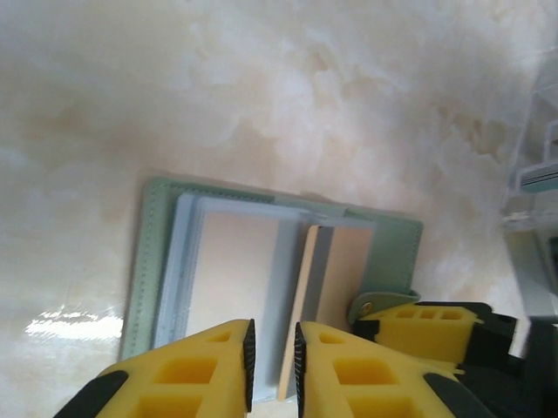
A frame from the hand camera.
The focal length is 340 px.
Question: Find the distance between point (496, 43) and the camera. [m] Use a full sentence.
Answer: In this image, the depth of point (496, 43) is roughly 0.224 metres.

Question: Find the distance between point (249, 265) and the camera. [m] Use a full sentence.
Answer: In this image, the depth of point (249, 265) is roughly 0.164 metres.

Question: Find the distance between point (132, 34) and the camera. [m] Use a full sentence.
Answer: In this image, the depth of point (132, 34) is roughly 0.127 metres.

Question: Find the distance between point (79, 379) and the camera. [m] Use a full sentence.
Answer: In this image, the depth of point (79, 379) is roughly 0.135 metres.

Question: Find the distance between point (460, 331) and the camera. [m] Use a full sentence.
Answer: In this image, the depth of point (460, 331) is roughly 0.161 metres.

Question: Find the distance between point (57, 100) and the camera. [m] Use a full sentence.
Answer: In this image, the depth of point (57, 100) is roughly 0.119 metres.

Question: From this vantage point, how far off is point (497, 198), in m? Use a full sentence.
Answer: The camera sees point (497, 198) at a depth of 0.252 metres.

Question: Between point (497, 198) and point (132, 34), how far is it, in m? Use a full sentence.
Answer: Measured in 3D, the distance from point (132, 34) to point (497, 198) is 0.258 metres.

